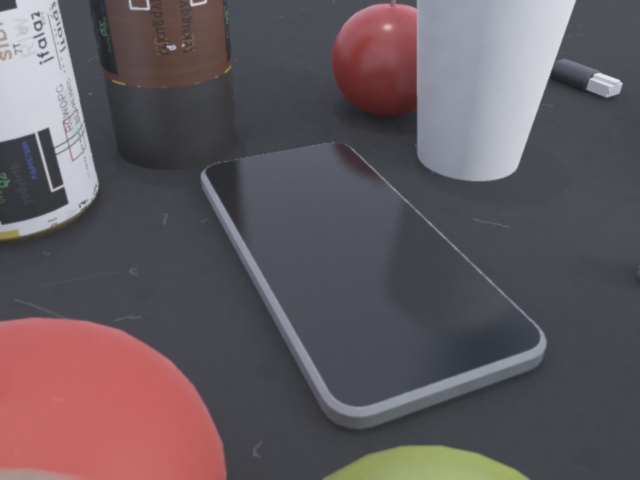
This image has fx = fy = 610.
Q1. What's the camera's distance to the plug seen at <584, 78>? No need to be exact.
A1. 37 cm

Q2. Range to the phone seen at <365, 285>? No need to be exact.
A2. 21 cm

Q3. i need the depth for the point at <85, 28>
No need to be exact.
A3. 47 cm

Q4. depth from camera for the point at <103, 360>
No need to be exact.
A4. 10 cm

